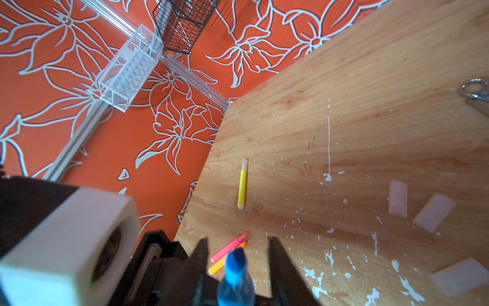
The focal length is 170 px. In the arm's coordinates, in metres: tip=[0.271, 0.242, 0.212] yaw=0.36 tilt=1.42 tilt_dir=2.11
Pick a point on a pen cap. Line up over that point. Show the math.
Pen cap: pixel (236, 263)
Spot straight below the gripper: (236, 246)
Error right in the image: about 0.008 m
Error up in the image: about -0.010 m
Image right, in the arm's axes = (cos(yaw), sin(yaw)) = (cos(0.36), sin(0.36)) = (0.936, 0.352)
Image up, in the arm's axes = (-sin(yaw), cos(yaw)) = (-0.352, 0.936)
Move = error right * image right + error up * image up = 0.008 * (0.936, 0.352) + (-0.010) * (-0.352, 0.936) = (0.011, -0.007) m
Goal = tip + move = (0.271, 0.242) + (0.011, -0.007) = (0.282, 0.235) m
Distance to move = sqrt(0.011^2 + (-0.007)^2) = 0.013 m
Lined up before moving (within 0.02 m)? 0.013 < 0.02, so yes
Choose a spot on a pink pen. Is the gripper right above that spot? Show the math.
Pink pen: pixel (240, 238)
Spot straight below the gripper: (236, 246)
Error right in the image: about -0.204 m (measured in the arm's xy plane; from this camera angle, the point appears right of the landing spot)
Error up in the image: about 0.122 m
Image right, in the arm's axes = (cos(yaw), sin(yaw)) = (cos(0.36), sin(0.36)) = (0.936, 0.352)
Image up, in the arm's axes = (-sin(yaw), cos(yaw)) = (-0.352, 0.936)
Move = error right * image right + error up * image up = -0.204 * (0.936, 0.352) + 0.122 * (-0.352, 0.936) = (-0.234, 0.042) m
Goal = tip + move = (0.271, 0.242) + (-0.234, 0.042) = (0.037, 0.284) m
Distance to move = sqrt((-0.234)^2 + 0.042^2) = 0.238 m
Lined up (within 0.02 m)? 0.238 >= 0.02, so no
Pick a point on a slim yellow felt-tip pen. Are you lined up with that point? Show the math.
Slim yellow felt-tip pen: pixel (245, 161)
Spot straight below the gripper: (236, 246)
Error right in the image: about -0.172 m (measured in the arm's xy plane; from this camera angle, the point appears right of the landing spot)
Error up in the image: about 0.314 m
Image right, in the arm's axes = (cos(yaw), sin(yaw)) = (cos(0.36), sin(0.36)) = (0.936, 0.352)
Image up, in the arm's axes = (-sin(yaw), cos(yaw)) = (-0.352, 0.936)
Move = error right * image right + error up * image up = -0.172 * (0.936, 0.352) + 0.314 * (-0.352, 0.936) = (-0.272, 0.233) m
Goal = tip + move = (0.271, 0.242) + (-0.272, 0.233) = (-0.001, 0.475) m
Distance to move = sqrt((-0.272)^2 + 0.233^2) = 0.358 m
Lined up (within 0.02 m)? 0.358 >= 0.02, so no
